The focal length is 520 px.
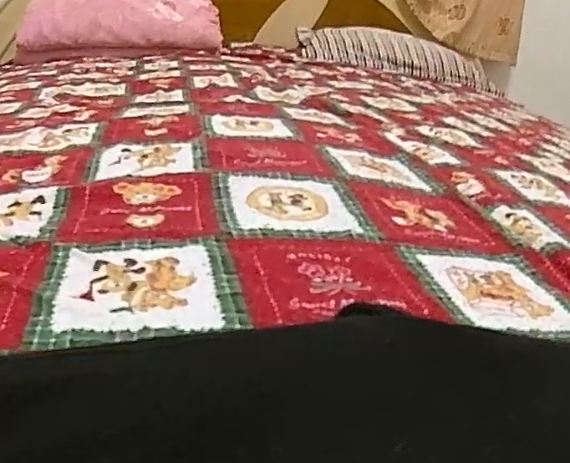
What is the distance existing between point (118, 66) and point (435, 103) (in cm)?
61.9

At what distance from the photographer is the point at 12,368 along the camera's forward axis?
0.427 feet

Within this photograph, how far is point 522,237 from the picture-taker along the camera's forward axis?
1.049 feet

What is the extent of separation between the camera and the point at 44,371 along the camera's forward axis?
0.429 feet

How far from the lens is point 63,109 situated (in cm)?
55.4

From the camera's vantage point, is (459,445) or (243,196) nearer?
(459,445)

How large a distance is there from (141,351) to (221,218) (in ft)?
0.462

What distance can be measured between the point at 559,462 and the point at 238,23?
1.576 m

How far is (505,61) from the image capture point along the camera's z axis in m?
1.678

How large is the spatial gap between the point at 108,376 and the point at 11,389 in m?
0.029

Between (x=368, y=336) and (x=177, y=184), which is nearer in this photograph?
(x=368, y=336)

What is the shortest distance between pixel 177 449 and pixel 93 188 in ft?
0.742

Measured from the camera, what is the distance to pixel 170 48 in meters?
1.189

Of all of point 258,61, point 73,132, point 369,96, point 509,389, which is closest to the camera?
point 509,389

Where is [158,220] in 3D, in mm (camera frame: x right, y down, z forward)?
(-67, -8, 268)

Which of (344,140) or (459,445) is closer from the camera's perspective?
(459,445)

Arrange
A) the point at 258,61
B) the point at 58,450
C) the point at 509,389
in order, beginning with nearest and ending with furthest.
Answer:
1. the point at 58,450
2. the point at 509,389
3. the point at 258,61

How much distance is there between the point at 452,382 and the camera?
14.4 centimetres

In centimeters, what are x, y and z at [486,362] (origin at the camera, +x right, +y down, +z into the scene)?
(6.6, 4.0, 15.4)

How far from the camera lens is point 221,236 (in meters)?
0.256

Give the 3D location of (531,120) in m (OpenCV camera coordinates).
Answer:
(0.494, -0.254, 0.956)

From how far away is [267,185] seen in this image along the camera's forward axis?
0.328 metres

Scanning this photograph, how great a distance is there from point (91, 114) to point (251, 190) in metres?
0.281
